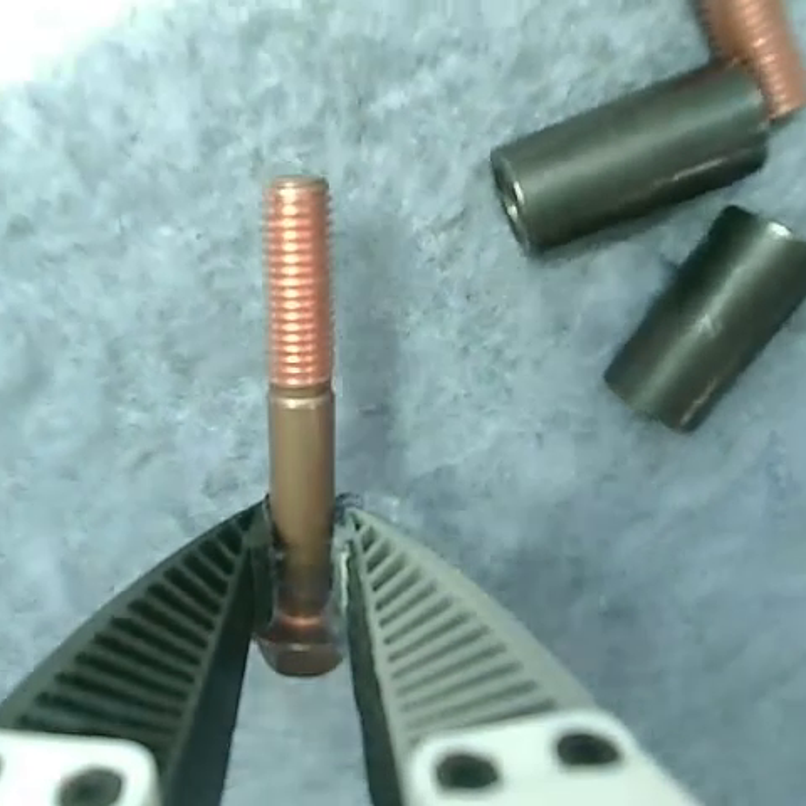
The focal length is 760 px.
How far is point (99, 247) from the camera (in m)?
0.126
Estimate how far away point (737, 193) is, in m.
0.118
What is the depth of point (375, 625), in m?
0.092
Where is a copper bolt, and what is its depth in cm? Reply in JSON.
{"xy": [298, 642], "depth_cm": 11.3}
